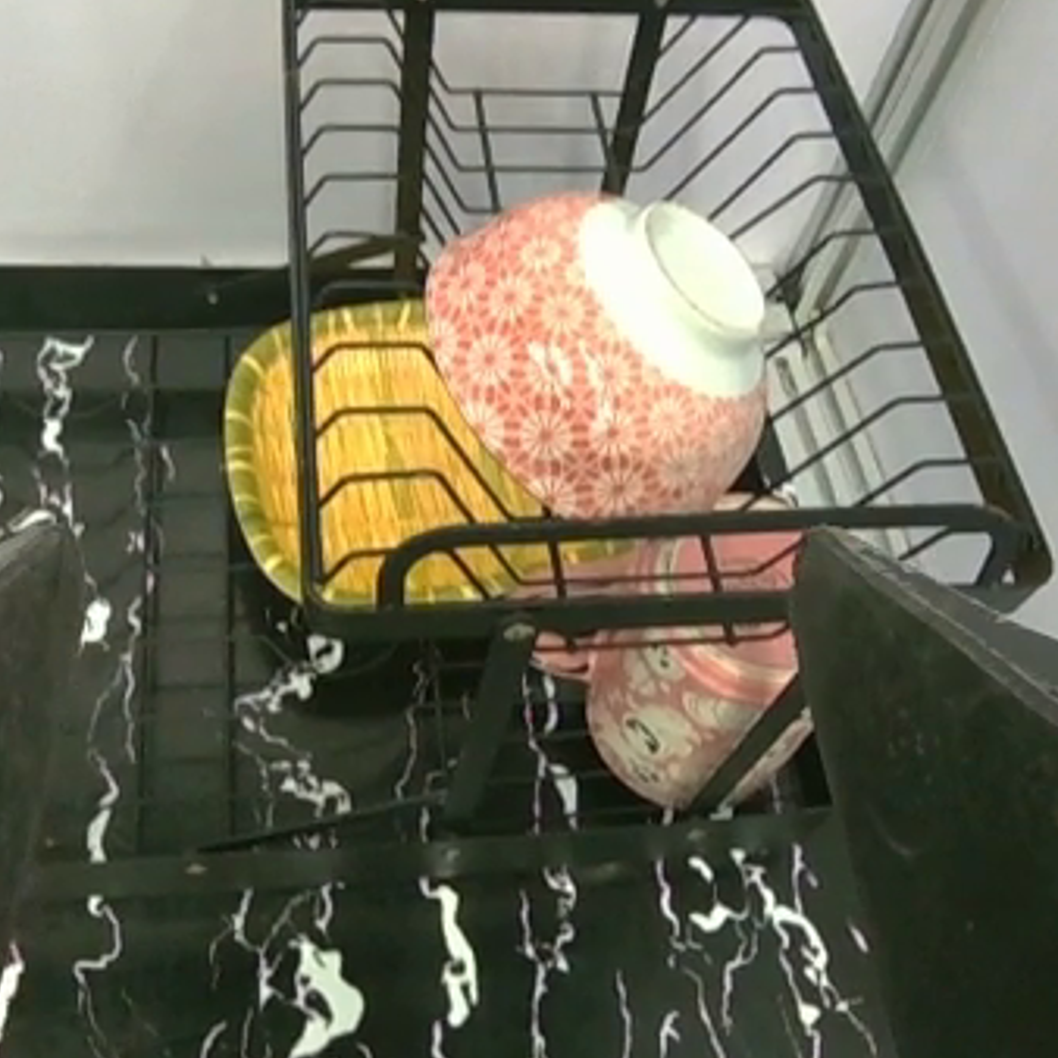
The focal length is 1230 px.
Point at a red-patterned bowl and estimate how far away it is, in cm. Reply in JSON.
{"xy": [593, 320], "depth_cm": 32.7}
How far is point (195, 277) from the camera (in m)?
0.60
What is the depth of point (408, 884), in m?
0.51
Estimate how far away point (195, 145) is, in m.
0.62
